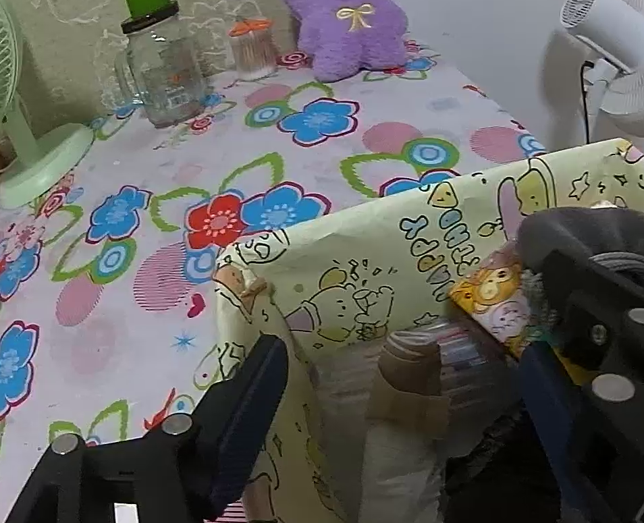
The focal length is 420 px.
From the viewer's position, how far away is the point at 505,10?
55.9cm

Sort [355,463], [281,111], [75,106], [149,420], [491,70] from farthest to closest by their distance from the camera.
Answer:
[491,70] > [75,106] > [281,111] > [149,420] > [355,463]

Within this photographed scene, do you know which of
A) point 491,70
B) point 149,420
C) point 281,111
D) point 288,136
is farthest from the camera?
point 491,70

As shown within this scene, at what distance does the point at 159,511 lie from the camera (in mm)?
57

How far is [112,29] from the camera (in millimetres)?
480

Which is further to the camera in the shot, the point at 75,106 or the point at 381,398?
the point at 75,106

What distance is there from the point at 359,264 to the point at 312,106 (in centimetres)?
31.3

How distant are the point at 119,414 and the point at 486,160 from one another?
327mm

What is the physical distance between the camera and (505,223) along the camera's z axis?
16.7cm

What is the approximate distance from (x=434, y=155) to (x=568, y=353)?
260 millimetres

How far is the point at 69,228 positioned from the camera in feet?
1.22

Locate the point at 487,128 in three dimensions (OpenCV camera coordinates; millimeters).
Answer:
(149, -122, 346)

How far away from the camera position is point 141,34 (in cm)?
38.6

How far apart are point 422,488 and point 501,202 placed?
121 mm

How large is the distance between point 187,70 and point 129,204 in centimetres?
17.9

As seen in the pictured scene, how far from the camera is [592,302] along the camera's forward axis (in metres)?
0.09

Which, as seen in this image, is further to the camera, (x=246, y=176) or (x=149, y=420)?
(x=246, y=176)

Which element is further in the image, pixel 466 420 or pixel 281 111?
pixel 281 111

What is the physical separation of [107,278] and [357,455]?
0.797 ft

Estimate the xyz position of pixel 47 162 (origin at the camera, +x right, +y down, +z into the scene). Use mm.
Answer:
(-369, -118, 450)

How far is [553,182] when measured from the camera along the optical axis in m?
0.16

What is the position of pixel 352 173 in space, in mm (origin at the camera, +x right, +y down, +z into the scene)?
(24, -71, 331)

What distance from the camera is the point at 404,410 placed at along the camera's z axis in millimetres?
146
